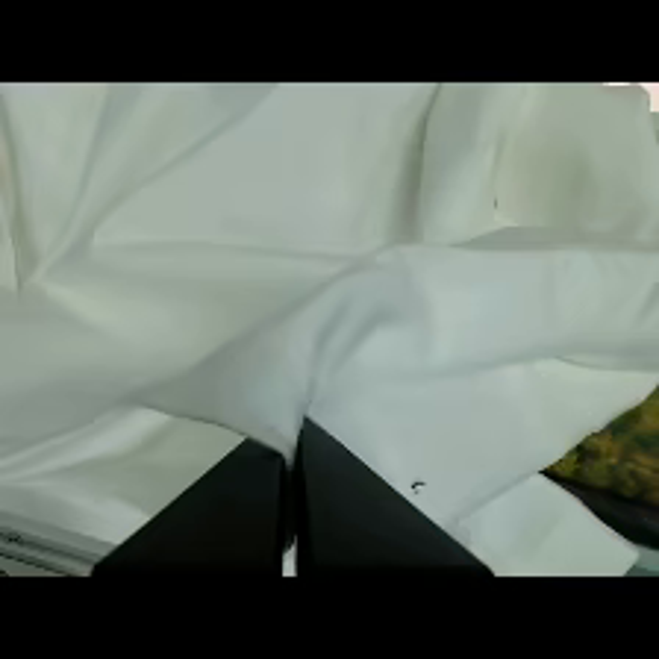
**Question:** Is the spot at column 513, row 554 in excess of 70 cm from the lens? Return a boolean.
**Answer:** false

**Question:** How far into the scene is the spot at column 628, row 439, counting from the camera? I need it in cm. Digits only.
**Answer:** 40.0

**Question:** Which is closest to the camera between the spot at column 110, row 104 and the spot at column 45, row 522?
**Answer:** spot at column 110, row 104

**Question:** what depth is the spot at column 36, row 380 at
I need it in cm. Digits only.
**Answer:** 39.9

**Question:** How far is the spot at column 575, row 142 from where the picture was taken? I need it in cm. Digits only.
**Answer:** 34.0

